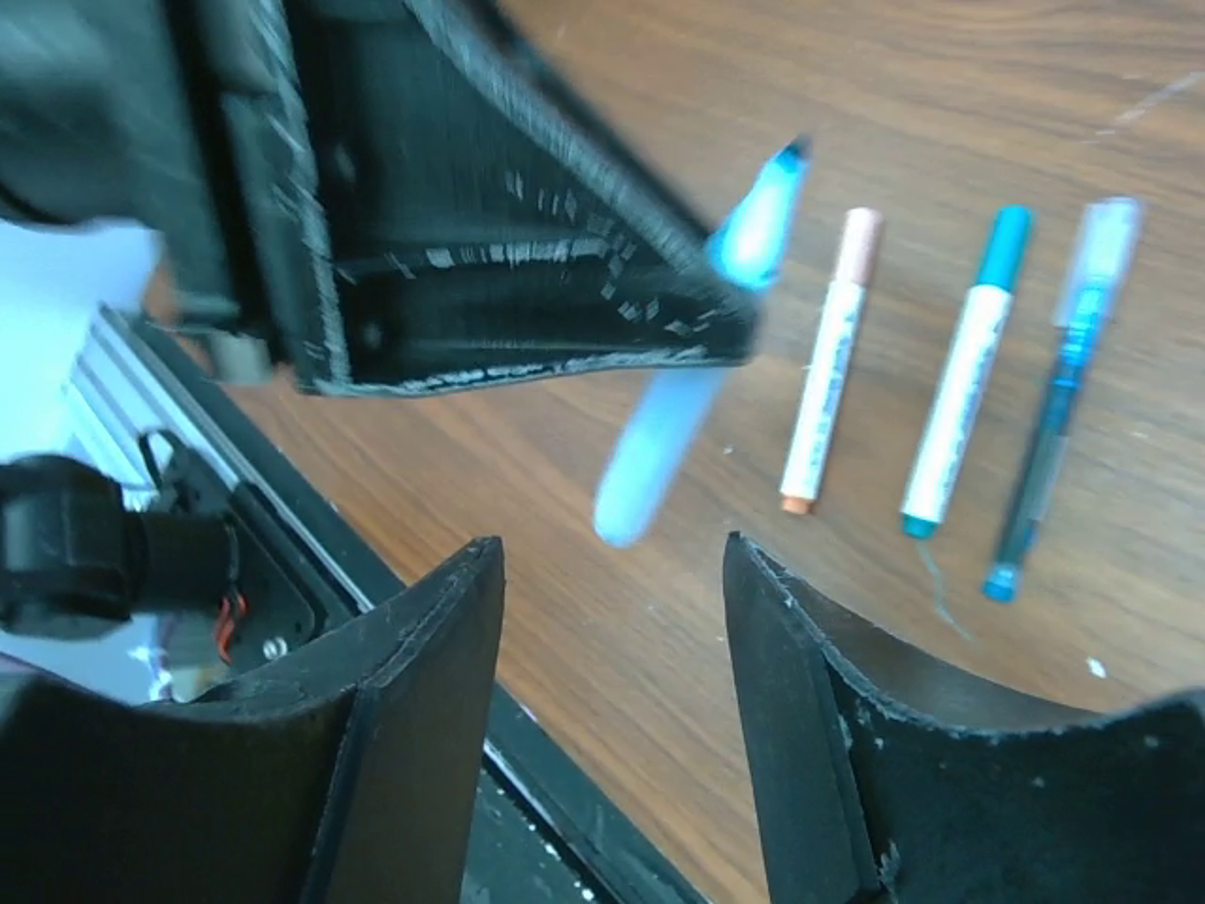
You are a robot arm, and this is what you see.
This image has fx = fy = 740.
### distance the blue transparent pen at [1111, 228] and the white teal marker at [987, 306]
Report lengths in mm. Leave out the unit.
45

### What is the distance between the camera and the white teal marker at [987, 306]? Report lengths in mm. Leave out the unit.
260

